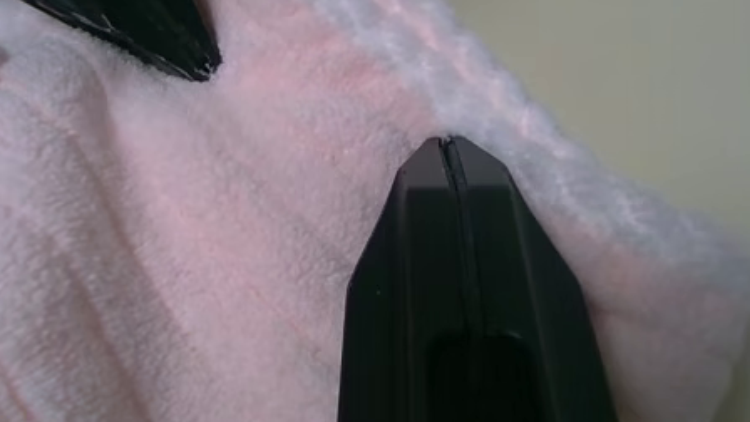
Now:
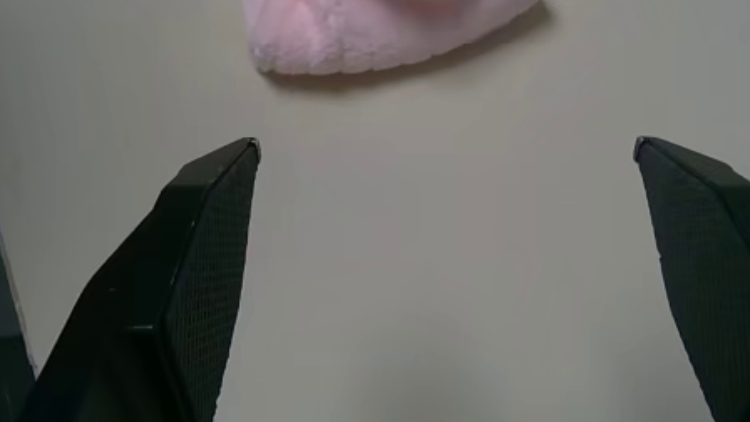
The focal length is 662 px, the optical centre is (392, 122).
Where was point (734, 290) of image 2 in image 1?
on the gripper
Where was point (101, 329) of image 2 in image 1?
on the gripper
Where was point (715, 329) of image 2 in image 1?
on the gripper
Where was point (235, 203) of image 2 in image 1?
on the gripper
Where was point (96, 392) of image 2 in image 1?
on the gripper
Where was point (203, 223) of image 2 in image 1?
on the gripper
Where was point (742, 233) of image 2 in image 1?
on the gripper
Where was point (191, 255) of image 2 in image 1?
on the gripper
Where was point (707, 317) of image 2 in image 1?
on the gripper
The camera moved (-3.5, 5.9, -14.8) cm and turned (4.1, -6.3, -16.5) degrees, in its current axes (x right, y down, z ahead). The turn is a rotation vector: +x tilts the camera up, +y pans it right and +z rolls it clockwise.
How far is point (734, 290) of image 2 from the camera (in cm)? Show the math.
Same point in image 1: it moves with the camera, so can't triangulate
Depth by eye ≈ 8.8 cm
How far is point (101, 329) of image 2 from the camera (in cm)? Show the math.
Same point in image 1: it moves with the camera, so can't triangulate
Depth by eye ≈ 8.1 cm
